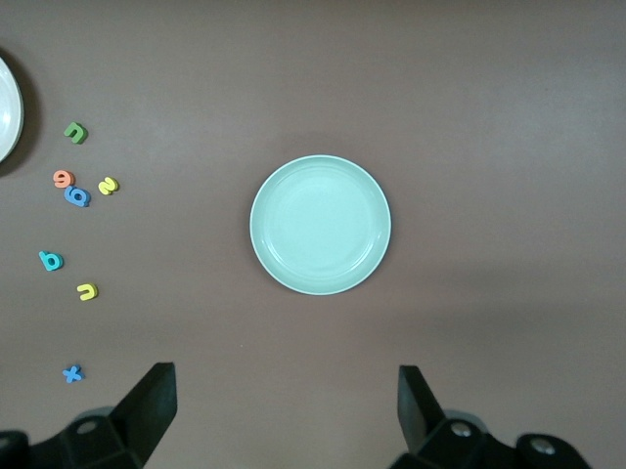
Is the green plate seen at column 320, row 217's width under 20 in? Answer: yes
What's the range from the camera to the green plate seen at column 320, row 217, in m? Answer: 0.55 m
